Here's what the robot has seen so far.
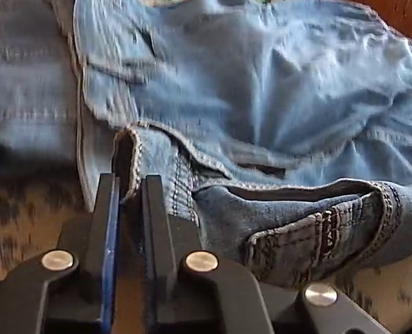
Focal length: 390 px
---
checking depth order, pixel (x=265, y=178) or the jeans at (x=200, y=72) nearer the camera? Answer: pixel (x=265, y=178)
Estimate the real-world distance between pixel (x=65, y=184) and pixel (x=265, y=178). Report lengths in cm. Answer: 14.9
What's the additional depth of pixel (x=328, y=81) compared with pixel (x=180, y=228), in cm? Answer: 30.2
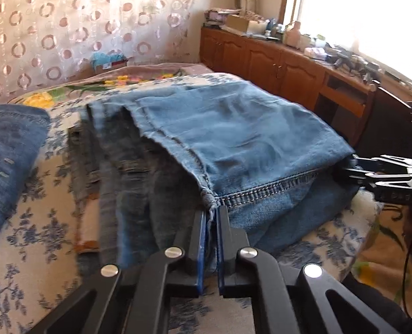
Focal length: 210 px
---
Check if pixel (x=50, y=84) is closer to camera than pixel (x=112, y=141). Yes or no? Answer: no
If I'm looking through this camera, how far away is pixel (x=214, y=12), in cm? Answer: 168.3
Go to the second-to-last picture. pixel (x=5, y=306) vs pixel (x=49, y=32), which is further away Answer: pixel (x=49, y=32)
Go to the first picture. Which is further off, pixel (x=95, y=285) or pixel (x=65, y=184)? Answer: pixel (x=65, y=184)
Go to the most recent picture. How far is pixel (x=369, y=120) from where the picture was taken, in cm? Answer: 60.4
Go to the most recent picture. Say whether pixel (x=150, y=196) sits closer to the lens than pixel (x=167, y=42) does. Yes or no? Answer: yes
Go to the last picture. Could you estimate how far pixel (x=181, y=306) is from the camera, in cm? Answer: 13.0
